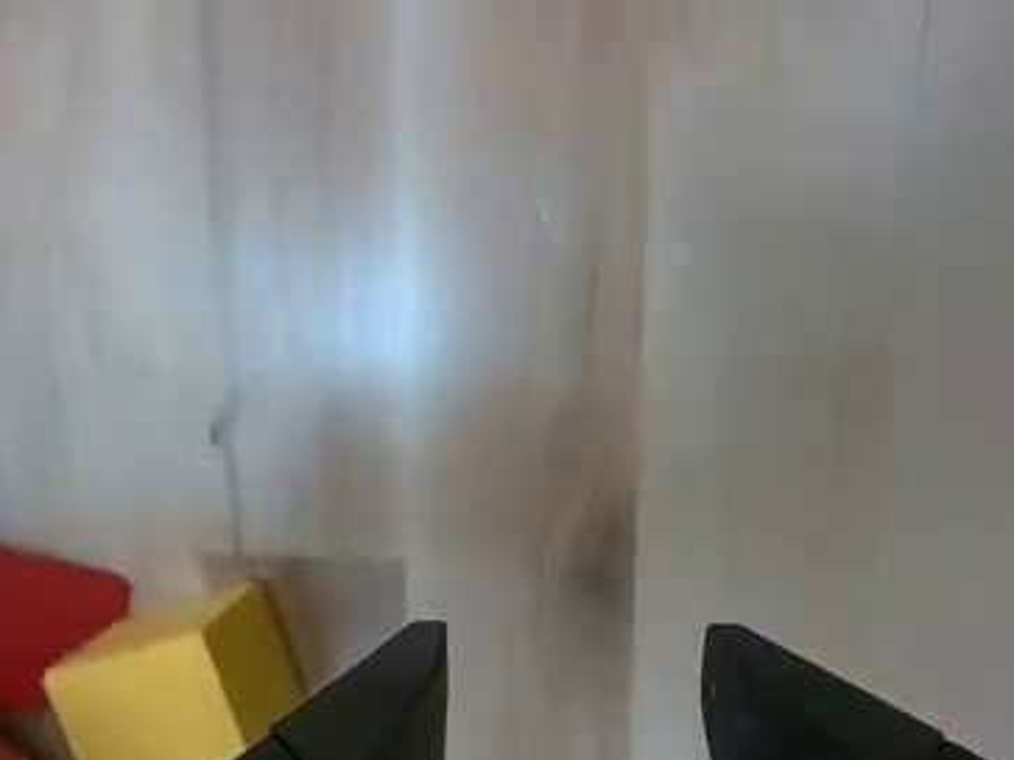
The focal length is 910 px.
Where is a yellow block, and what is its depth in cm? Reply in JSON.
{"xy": [171, 699], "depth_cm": 15.0}
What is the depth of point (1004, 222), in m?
0.153
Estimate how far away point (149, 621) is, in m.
0.169
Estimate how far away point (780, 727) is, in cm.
8.2
